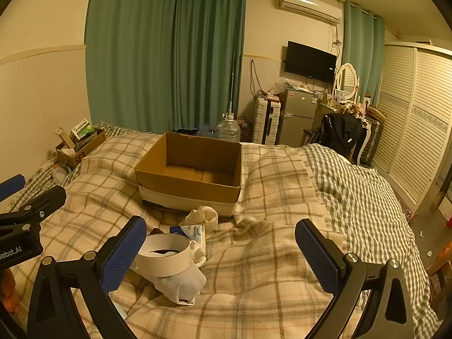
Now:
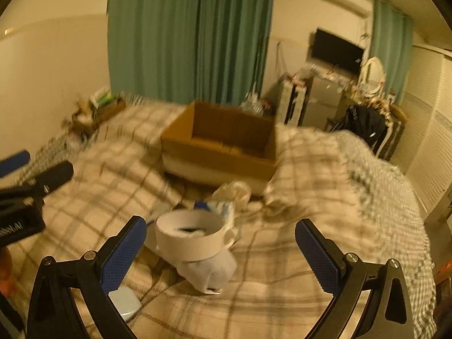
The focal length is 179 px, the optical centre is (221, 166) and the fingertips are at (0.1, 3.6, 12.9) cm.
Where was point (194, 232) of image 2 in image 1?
[166, 253]
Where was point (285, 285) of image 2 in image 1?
[249, 295]
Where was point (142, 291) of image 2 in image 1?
[127, 305]
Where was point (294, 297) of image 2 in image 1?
[257, 304]
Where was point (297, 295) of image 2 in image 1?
[259, 303]
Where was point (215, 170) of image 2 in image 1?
[186, 197]
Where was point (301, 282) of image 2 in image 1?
[264, 291]
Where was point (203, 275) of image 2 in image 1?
[173, 288]
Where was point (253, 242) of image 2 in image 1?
[222, 259]
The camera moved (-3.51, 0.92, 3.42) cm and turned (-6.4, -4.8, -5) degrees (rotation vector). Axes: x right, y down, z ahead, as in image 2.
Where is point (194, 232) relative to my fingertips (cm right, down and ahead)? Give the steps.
In image 1: (166, 253)
Lens distortion: too large to triangulate
Depth ≈ 22.9 cm
Right of the camera ≈ -3.6 cm
Down from the camera ≈ 8.8 cm
From the fingertips = (right, down, depth) − fingertips = (-3.6, 8.8, 22.9) − (0.1, 3.6, 12.9) = (-3.7, 5.2, 10.0) cm
Between the fingers? no
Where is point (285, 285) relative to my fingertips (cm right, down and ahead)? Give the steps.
In image 1: (249, 295)
Lens distortion: too large to triangulate
Depth ≈ 16.2 cm
Right of the camera ≈ 7.3 cm
Down from the camera ≈ 13.6 cm
From the fingertips = (right, down, depth) − fingertips = (7.3, 13.6, 16.2) − (0.1, 3.6, 12.9) = (7.2, 10.0, 3.3) cm
Between the fingers? no
